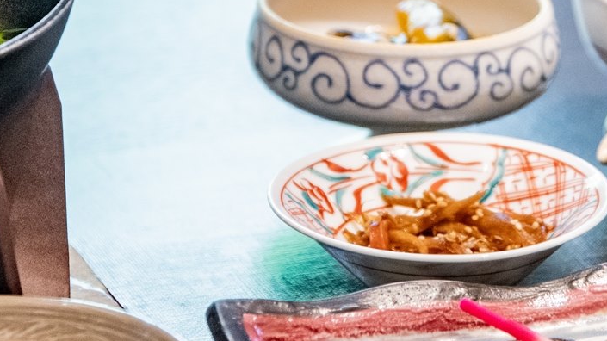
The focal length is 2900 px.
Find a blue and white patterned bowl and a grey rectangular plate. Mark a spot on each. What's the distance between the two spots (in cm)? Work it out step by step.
Blue and white patterned bowl: pixel (404, 70), depth ≈ 102.5 cm
Grey rectangular plate: pixel (419, 319), depth ≈ 90.0 cm
Offset across the image ≈ 7.8 cm
Depth offset = 102.5 − 90.0 = 12.5 cm
Total distance = √(offset across the image² + depth offset²) = √(7.8² + 12.5²) = 14.7 cm
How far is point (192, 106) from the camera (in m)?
1.123
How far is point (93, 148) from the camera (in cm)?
108.1
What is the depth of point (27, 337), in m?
0.862
